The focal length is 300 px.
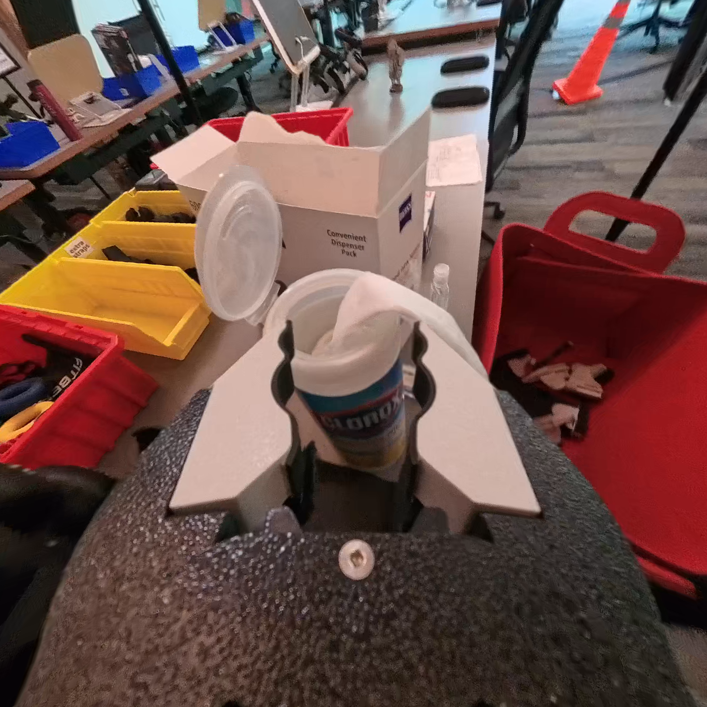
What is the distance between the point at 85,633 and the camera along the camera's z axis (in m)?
0.045

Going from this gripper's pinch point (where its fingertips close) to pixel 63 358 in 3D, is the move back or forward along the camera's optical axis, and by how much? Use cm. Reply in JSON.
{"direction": "forward", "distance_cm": 32.5}

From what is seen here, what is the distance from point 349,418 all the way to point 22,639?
0.554 feet

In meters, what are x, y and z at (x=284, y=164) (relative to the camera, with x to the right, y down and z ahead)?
(-0.082, -0.223, 0.351)

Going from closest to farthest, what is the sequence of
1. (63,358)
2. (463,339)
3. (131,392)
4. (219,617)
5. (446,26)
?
(219,617)
(463,339)
(131,392)
(63,358)
(446,26)

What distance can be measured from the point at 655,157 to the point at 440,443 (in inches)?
40.33

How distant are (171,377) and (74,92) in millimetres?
2085

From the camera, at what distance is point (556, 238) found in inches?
19.59

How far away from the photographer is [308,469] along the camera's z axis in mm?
321

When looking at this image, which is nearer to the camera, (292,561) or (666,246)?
(292,561)

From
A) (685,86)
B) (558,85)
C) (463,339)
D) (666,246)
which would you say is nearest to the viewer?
(463,339)

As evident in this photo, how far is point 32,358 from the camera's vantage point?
1.555ft

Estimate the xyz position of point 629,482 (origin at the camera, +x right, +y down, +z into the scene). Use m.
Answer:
(0.378, 0.176, 0.405)

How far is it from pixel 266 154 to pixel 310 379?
0.326 m

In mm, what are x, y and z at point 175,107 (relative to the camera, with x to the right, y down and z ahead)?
(-1130, -1566, 1887)

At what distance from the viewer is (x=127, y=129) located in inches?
67.50

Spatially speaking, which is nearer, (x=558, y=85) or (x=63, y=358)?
(x=63, y=358)

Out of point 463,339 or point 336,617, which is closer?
point 336,617

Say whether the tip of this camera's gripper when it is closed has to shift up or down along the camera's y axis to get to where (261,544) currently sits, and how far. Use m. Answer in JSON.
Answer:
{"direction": "down", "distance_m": 0.048}

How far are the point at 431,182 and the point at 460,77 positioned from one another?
2.882ft

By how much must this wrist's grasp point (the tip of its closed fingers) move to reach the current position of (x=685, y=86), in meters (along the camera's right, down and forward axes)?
(0.617, -0.481, 0.399)

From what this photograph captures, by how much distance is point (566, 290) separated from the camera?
54.0 cm

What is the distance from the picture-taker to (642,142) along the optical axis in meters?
2.009

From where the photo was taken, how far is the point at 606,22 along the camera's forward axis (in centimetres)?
218.8

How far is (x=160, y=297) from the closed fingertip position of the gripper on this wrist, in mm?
460

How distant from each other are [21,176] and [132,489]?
2038 millimetres

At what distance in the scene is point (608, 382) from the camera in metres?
0.582
